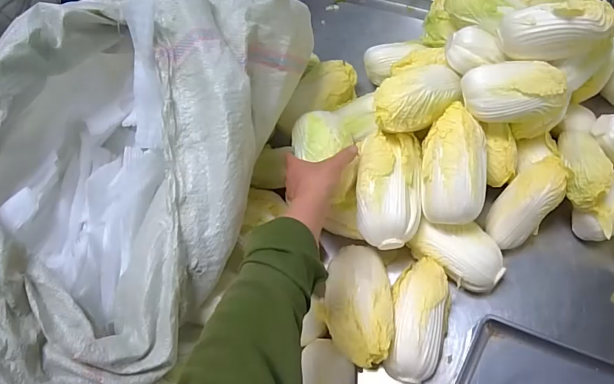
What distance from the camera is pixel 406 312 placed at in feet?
1.859

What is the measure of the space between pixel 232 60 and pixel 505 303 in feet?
1.827

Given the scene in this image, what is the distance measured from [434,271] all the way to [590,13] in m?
0.463

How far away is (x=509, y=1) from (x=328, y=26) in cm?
46.5

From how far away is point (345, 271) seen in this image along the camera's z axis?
1.998 feet

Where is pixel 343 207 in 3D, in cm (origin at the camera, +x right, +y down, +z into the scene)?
(5.7, 2.5, 65.3)

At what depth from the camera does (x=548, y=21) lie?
504 mm

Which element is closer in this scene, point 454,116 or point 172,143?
point 172,143

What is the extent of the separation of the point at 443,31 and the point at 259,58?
0.360 metres

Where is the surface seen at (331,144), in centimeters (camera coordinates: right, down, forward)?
(3.4, -6.9, 61.1)

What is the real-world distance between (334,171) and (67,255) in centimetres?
43.9

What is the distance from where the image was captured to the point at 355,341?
542 mm

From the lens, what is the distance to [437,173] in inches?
22.79

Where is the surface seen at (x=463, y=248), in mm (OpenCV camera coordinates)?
(232, 84, 593)

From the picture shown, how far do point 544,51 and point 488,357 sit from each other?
45.6 centimetres

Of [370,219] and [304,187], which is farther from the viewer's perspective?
[370,219]

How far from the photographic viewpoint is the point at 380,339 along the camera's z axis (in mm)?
538

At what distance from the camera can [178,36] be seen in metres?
0.544

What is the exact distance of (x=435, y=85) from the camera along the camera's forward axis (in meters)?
0.598

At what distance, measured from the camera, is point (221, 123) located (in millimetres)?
514
